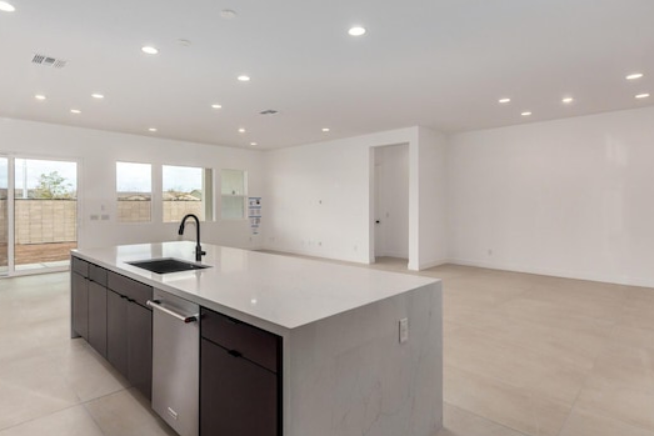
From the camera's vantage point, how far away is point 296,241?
31.0ft

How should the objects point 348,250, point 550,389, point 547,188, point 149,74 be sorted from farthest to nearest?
point 348,250
point 547,188
point 149,74
point 550,389

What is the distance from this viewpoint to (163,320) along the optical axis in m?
2.02

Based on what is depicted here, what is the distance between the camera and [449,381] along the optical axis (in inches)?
111

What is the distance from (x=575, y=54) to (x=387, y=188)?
222 inches

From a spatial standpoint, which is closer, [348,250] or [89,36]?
[89,36]

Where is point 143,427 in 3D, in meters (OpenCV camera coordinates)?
(-1.08, 1.22, 2.11)

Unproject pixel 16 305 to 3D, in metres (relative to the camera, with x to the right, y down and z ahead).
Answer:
(-3.96, 1.12, 4.44)

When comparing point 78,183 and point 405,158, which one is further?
point 405,158

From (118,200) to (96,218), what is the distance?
1.80 ft

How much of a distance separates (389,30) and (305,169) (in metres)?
6.18

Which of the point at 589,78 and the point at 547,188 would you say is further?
the point at 547,188

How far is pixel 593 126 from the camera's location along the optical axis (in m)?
6.38

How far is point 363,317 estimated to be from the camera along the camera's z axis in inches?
65.1

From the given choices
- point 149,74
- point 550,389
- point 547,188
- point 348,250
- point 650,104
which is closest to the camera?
point 550,389

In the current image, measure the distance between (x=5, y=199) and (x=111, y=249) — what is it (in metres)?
4.37

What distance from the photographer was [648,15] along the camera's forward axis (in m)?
2.98

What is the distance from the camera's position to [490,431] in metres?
2.22

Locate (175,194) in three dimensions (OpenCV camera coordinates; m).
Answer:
(-3.57, -0.56, 8.35)

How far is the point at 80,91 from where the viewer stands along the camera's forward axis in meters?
4.51

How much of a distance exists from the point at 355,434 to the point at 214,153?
837 centimetres

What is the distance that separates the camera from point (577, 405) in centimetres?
254

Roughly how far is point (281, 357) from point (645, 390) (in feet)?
9.31
